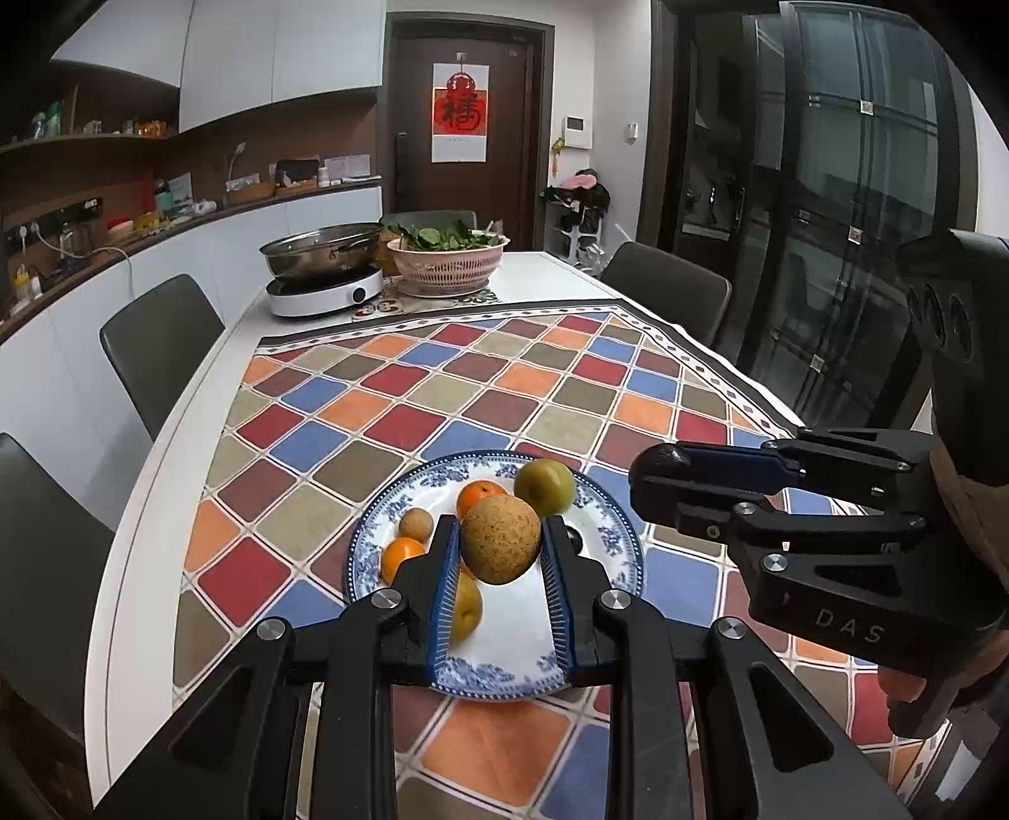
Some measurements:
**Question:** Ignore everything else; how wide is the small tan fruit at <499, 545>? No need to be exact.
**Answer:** 23 mm

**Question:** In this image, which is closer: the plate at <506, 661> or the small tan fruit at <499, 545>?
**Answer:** the small tan fruit

